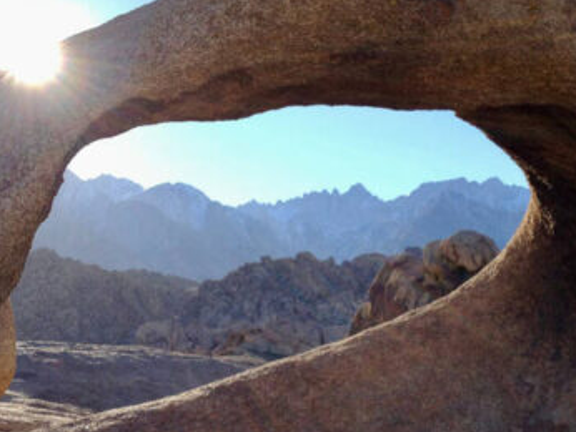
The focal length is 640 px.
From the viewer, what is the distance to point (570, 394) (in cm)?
434

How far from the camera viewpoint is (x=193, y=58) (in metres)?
3.29

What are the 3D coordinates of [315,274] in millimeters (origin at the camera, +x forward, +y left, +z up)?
(39276, -1722, -3648)

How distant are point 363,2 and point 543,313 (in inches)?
114

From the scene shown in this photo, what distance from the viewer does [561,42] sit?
3338mm

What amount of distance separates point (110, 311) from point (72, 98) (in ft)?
104

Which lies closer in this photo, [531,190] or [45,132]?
[45,132]

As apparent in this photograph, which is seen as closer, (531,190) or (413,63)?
(413,63)

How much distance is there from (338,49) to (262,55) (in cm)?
42

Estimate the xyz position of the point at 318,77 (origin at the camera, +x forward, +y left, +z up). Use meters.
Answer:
(3.71, -0.18, 0.81)

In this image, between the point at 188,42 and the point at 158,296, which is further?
the point at 158,296

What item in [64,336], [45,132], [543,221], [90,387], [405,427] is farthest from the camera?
[64,336]

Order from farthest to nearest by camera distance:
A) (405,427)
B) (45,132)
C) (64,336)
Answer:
(64,336), (405,427), (45,132)

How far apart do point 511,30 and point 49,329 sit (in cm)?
3121

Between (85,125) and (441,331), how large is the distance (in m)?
3.06

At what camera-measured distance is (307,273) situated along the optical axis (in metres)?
38.7

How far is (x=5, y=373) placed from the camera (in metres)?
5.08

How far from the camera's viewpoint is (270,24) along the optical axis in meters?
3.24

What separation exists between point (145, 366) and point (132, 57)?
13.5m

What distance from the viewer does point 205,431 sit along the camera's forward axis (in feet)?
13.4

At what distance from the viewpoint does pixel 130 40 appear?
3.38 metres

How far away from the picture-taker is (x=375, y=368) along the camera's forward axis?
462 cm

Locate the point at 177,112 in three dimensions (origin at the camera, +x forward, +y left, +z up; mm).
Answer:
(3627, 626, 591)
